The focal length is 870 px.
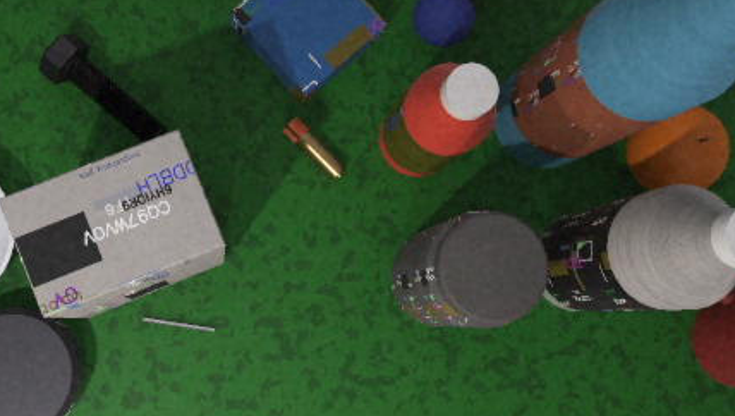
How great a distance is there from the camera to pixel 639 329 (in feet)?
2.110

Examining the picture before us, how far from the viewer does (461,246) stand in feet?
1.622

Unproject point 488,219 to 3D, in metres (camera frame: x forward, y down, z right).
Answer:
(0.499, 0.006, 0.067)

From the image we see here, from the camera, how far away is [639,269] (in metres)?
0.488

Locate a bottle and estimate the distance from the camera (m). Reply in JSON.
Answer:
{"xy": [670, 38], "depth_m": 0.434}

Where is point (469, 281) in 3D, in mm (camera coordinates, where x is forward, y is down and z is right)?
(493, 41, 56)

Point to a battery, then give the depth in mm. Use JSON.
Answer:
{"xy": [315, 148], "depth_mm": 605}

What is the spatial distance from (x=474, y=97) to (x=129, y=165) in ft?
0.641

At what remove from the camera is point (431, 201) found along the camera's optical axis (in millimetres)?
629

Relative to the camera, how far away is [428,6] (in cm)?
60.7

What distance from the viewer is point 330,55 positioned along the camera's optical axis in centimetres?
60.0

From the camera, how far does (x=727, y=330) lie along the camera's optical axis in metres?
0.607

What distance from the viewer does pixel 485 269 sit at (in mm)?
495
